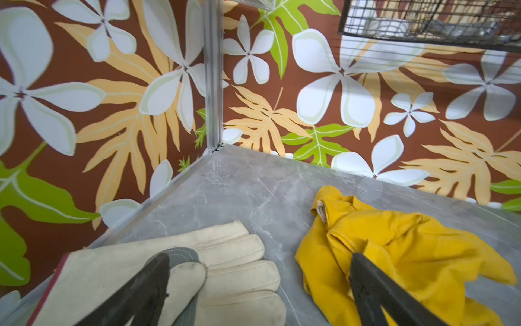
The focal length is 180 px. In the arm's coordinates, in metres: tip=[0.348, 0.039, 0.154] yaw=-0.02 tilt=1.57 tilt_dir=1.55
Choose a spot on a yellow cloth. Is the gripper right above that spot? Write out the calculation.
Yellow cloth: pixel (433, 257)
Spot straight below the gripper: below the image
Error right in the image ≈ 0.195 m
Error up in the image ≈ 0.066 m
Image right, in the arm's axes = (cos(yaw), sin(yaw)) = (cos(-0.02), sin(-0.02)) = (1.000, -0.020)
Image up, in the arm's axes = (-sin(yaw), cos(yaw)) = (0.020, 1.000)
Move = error right × image right + error up × image up = 0.195 × (1.000, -0.020) + 0.066 × (0.020, 1.000) = (0.196, 0.062) m
Goal = tip + move = (0.348, 0.039) + (0.196, 0.062) = (0.544, 0.101) m
Length of the move = √(0.196² + 0.062²) = 0.206 m
Lined up (within 0.02 m)? 0.206 ≥ 0.02, so no
